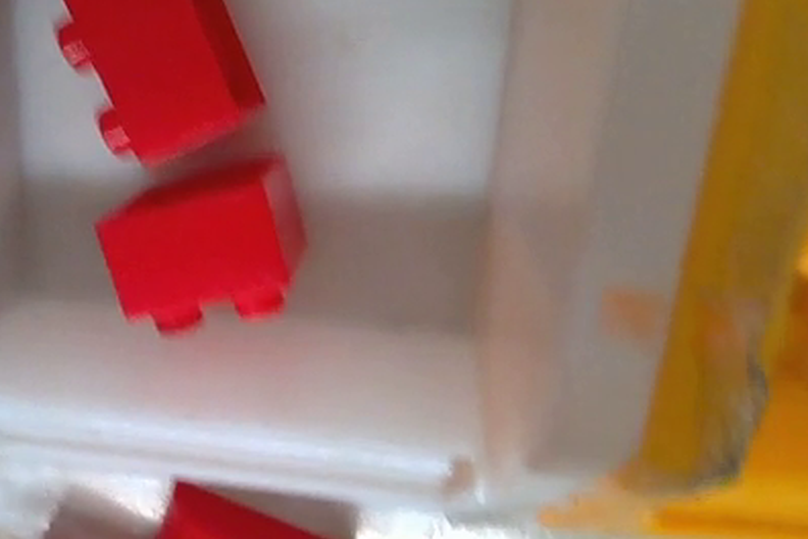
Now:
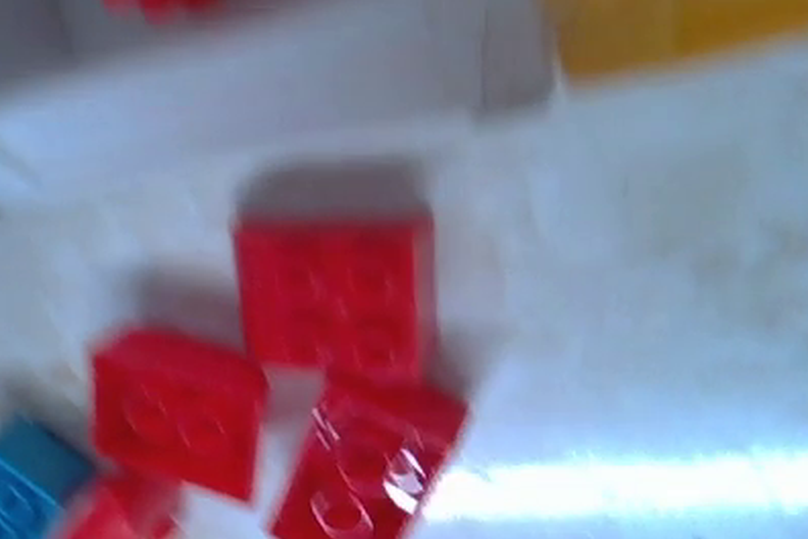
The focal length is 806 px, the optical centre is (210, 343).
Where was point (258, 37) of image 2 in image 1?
[295, 431]
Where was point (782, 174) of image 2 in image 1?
out of view
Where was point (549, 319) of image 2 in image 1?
out of view
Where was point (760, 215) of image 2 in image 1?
out of view
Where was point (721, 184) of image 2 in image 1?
out of view
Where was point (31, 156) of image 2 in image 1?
[0, 432]
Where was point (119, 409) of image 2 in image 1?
out of view
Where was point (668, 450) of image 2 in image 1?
out of view
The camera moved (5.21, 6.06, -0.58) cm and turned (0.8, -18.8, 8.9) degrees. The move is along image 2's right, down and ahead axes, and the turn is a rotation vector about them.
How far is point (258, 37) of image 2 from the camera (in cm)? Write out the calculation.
Same point in image 1: (295, 431)
Lens distortion: small
With the camera's turn undone = (295, 431) rotated by (-0.8, 18.8, -8.9) degrees = (598, 414)
Parallax in y = 414 - 37 = 377 px
Pixels from centre = 414 - 343 = 71 px
Depth = (focal length · move down - pixels from centre · move ahead) / parallax = (806 · 6.06 - 71 · (-0.58)) / 377 = (4884.36 - (-41.18)) / 377 = 4925.54 / 377 = 13.1 cm
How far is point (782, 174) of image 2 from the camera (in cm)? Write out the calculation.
Same point in image 1: out of view, so can't triangulate
Estimated depth ≈ 14.3 cm
